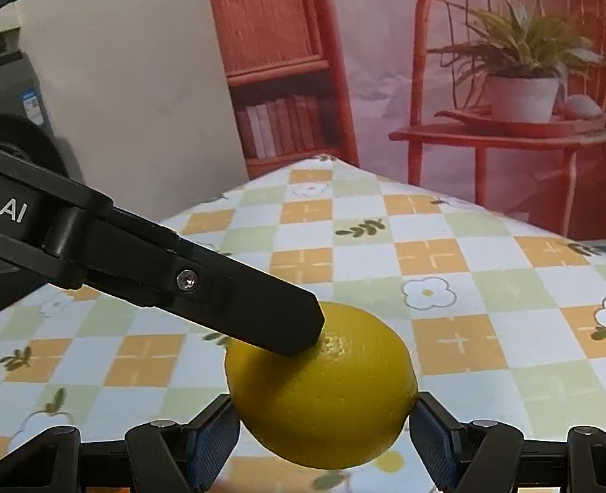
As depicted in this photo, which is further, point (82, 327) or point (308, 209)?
point (308, 209)

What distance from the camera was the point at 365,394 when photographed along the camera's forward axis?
11.6 cm

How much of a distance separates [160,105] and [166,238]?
115.3cm

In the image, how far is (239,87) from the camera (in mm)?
793

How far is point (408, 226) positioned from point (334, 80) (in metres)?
0.435

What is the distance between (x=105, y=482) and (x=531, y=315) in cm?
29.1

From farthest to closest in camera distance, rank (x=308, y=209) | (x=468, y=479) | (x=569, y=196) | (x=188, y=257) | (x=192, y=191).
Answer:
(x=192, y=191), (x=569, y=196), (x=308, y=209), (x=188, y=257), (x=468, y=479)

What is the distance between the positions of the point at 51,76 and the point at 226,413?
4.329ft

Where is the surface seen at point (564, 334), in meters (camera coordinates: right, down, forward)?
(0.174, 0.056, 0.270)

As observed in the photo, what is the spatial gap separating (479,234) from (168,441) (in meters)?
0.364

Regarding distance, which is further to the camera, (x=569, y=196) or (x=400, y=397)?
(x=569, y=196)

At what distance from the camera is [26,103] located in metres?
1.073

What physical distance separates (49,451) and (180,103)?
45.58 inches

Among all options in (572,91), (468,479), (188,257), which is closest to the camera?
(468,479)

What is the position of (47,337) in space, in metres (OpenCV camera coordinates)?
(-0.230, 0.076, 0.364)

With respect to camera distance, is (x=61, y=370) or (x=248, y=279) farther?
(x=61, y=370)

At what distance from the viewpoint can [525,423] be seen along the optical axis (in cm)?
21.6

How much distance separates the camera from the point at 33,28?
104.2 cm

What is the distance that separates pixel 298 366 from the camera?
4.60 inches

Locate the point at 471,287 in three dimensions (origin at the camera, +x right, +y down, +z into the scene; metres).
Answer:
(0.127, 0.029, 0.332)

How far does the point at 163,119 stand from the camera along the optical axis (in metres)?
1.150

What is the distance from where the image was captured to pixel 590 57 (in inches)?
26.46

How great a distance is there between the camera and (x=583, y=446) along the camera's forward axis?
72 millimetres
